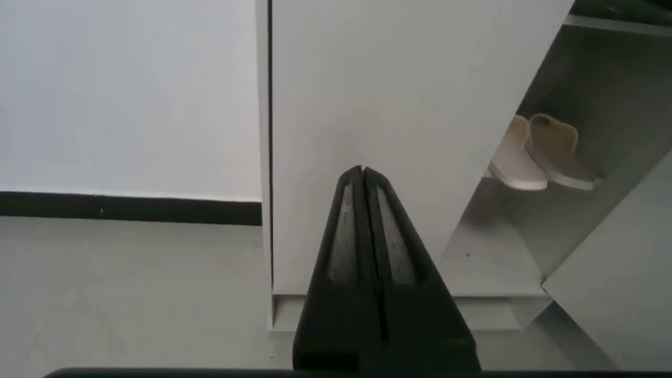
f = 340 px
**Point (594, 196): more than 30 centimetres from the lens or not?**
yes

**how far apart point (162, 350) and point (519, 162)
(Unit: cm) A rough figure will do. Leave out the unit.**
64

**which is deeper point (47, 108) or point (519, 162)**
point (47, 108)

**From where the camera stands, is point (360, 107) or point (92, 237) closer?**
point (360, 107)

